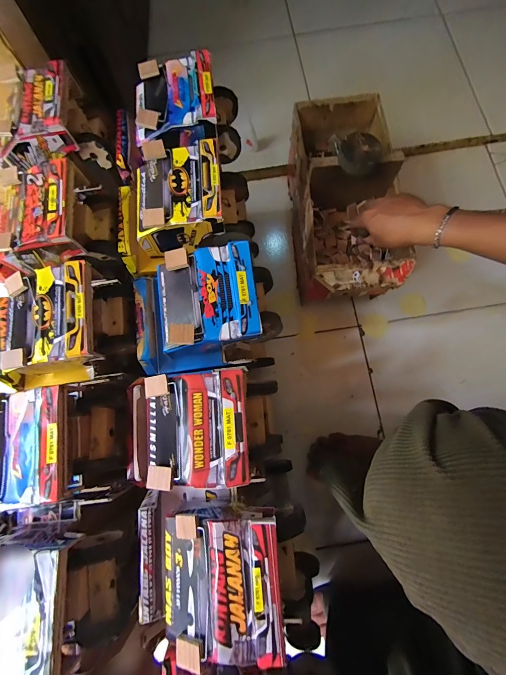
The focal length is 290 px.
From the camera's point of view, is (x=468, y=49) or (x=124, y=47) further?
(x=468, y=49)

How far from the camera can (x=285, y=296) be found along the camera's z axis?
0.62 m

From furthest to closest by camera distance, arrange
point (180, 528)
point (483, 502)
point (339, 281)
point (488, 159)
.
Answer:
point (488, 159)
point (339, 281)
point (180, 528)
point (483, 502)

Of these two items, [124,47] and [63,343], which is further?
[124,47]

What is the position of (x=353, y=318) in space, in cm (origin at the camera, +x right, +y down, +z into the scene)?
(21.5, -4.1, 62.9)

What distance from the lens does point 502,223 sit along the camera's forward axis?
1.116ft

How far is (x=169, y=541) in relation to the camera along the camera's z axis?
0.899ft

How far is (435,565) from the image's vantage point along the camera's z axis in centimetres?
15.1

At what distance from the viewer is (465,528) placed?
0.474 feet

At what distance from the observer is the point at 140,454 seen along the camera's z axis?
317mm

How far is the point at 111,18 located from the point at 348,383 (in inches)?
33.89

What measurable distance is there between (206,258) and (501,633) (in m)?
0.32

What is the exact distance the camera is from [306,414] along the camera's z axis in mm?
596

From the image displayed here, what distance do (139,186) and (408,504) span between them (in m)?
0.40

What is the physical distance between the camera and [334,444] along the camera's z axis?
0.55m

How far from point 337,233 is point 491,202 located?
41.9 cm

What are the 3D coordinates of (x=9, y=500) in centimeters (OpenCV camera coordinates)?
(-22.0, 14.7, 26.6)

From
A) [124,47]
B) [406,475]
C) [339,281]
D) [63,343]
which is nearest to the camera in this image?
[406,475]

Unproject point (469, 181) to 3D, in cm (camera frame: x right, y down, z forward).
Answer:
(50.5, -36.4, 68.8)

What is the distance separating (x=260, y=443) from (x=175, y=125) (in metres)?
0.38

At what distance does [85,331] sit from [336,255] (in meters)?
0.43

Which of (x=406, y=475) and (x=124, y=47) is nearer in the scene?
(x=406, y=475)

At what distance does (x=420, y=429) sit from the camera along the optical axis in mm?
201
